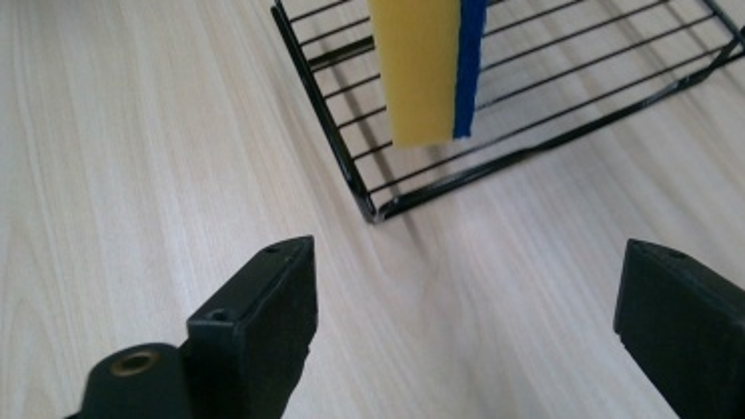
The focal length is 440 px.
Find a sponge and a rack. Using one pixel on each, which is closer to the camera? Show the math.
Sponge: at (425, 21), depth: about 12.8 cm
Rack: at (593, 53), depth: about 24.4 cm
Comparison: 12.8 < 24.4
Closer to the camera: sponge
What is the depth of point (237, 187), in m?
0.223
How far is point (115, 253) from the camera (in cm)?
21.2
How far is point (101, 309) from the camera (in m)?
0.202
